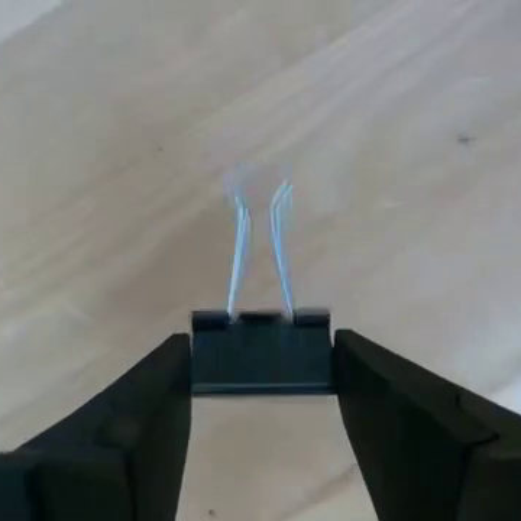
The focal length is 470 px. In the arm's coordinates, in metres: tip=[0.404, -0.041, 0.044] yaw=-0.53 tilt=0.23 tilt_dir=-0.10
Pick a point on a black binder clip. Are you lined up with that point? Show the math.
Black binder clip: pixel (259, 355)
Spot straight below the gripper: (258, 346)
Gap right in the image ≈ -0.003 m
Gap up in the image ≈ 0.003 m
Image right, in the arm's axes = (cos(yaw), sin(yaw)) = (cos(-0.53), sin(-0.53)) = (0.863, -0.506)
Image up, in the arm's axes = (-sin(yaw), cos(yaw)) = (0.506, 0.863)
Move = gap right × image right + gap up × image up = -0.003 × (0.863, -0.506) + 0.003 × (0.506, 0.863) = (-0.001, 0.004) m
Target = tip + move = (0.404, -0.041) + (-0.001, 0.004) = (0.403, -0.037) m
Length of the move = √((-0.001)² + 0.004²) = 0.004 m
Lined up (within 0.02 m)? 0.004 < 0.02, so yes
